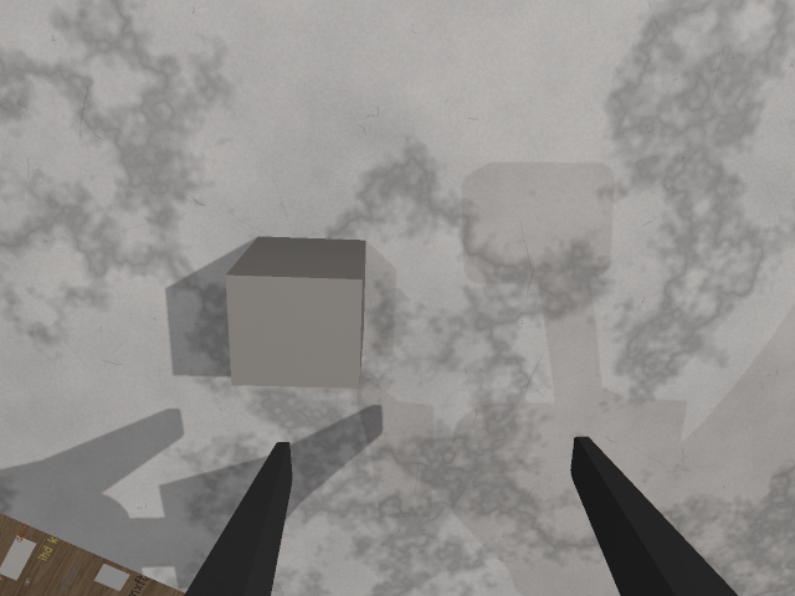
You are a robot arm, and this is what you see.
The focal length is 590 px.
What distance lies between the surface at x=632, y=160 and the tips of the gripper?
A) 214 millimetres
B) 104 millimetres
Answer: B
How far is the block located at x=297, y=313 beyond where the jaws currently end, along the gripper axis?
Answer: 23 millimetres
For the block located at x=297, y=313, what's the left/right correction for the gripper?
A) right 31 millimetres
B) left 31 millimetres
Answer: B
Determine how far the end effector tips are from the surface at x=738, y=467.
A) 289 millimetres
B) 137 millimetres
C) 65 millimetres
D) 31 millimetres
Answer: B
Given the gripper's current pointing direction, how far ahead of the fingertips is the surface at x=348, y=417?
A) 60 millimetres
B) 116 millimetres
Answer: A
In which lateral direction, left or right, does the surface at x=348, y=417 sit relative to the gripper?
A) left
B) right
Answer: A
